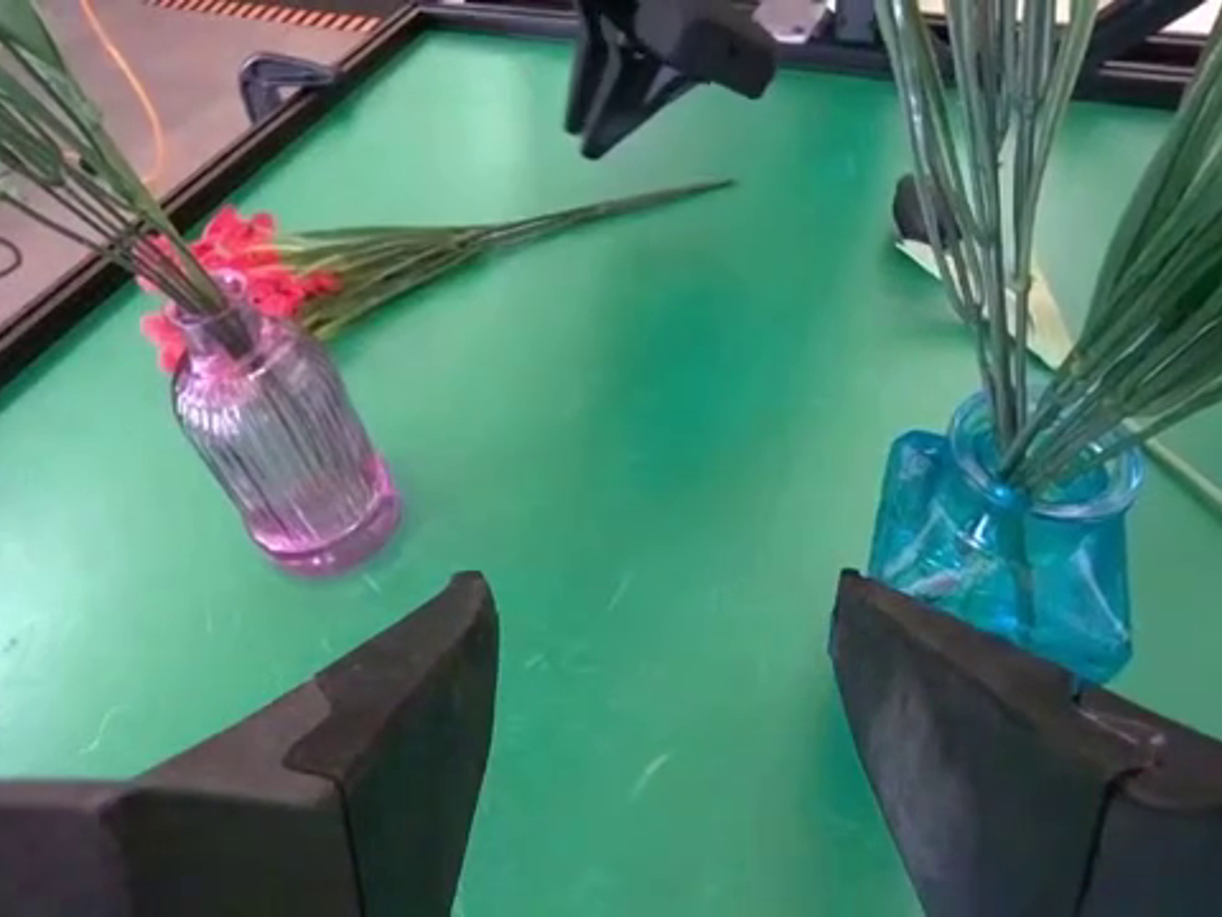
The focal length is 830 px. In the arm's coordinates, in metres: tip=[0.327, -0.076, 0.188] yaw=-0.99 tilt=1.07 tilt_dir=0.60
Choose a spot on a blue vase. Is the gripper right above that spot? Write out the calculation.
Blue vase: at (996, 533)
Going straight down, the gripper lands: below the picture
Error right in the picture: about 0.089 m
Error up in the picture: about 0.066 m
Picture right, in the arm's axes = (cos(yaw), sin(yaw)) = (cos(-0.99), sin(-0.99)) = (0.549, -0.836)
Picture up, in the arm's axes = (-sin(yaw), cos(yaw)) = (0.836, 0.549)
Move = error right * picture right + error up * picture up = 0.089 * (0.549, -0.836) + 0.066 * (0.836, 0.549) = (0.104, -0.038) m
Target = tip + move = (0.327, -0.076) + (0.104, -0.038) = (0.431, -0.114) m
Distance to move = sqrt(0.104^2 + (-0.038)^2) = 0.111 m
Lined up (within 0.02 m)? 0.111 >= 0.02, so no
